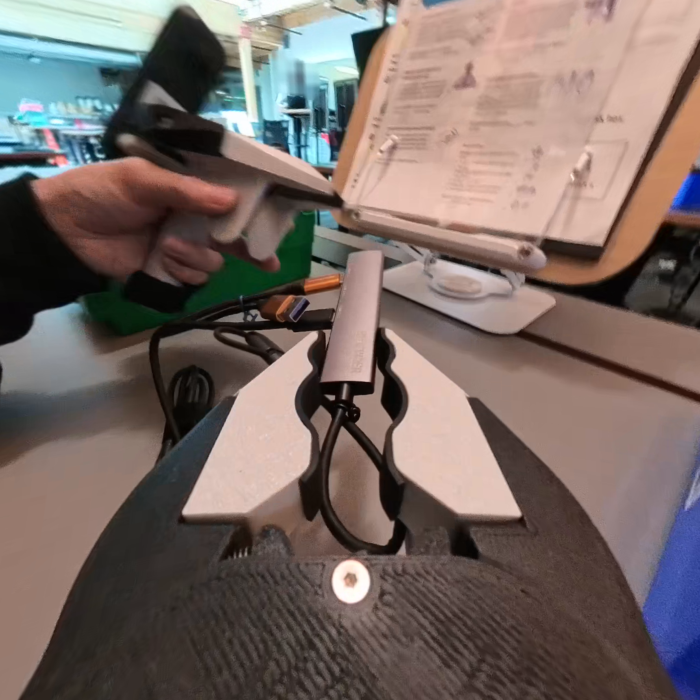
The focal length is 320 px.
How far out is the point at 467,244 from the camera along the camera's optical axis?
0.998ft

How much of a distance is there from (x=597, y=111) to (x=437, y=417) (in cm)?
33.3

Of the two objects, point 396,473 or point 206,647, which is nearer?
point 206,647

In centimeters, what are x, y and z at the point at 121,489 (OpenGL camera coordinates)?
(-14.2, -8.7, -19.5)

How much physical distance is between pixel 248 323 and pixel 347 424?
88mm

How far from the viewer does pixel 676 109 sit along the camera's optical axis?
0.793 feet

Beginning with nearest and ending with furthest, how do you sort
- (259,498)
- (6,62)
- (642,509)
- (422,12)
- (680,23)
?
(259,498)
(642,509)
(680,23)
(422,12)
(6,62)

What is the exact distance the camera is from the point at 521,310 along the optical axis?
16.12 inches

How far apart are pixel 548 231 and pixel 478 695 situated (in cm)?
32.1

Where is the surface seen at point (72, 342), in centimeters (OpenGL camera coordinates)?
(-28.7, 0.7, -32.8)

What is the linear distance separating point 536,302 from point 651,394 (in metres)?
0.179

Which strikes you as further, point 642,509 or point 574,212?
point 574,212

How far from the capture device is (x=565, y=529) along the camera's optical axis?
6.0cm

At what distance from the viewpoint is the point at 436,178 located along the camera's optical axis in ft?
1.110

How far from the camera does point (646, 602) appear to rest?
0.148 meters

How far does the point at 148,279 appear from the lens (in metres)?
0.224

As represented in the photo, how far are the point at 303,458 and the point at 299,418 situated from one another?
0.045 ft

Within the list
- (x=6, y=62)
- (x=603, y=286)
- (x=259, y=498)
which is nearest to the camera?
(x=259, y=498)

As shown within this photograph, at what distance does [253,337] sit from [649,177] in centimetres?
31.8

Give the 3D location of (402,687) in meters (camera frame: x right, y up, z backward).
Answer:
(0.007, -0.042, -0.038)

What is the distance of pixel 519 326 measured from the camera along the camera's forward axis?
0.371 metres

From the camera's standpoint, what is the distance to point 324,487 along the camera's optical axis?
95mm

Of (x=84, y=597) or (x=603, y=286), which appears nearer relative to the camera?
(x=84, y=597)
